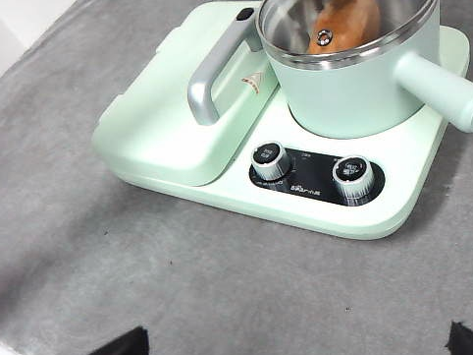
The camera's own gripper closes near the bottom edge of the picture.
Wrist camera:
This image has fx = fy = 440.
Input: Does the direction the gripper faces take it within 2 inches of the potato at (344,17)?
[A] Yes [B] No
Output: [B]
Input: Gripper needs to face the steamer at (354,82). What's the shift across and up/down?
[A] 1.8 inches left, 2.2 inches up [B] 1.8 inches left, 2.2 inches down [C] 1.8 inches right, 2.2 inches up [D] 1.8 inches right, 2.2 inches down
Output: [C]
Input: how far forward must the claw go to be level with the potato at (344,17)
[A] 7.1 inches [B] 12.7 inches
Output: [B]
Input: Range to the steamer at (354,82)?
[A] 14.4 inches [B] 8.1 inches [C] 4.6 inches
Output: [A]
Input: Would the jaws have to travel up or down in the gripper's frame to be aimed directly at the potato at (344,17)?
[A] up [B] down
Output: [A]
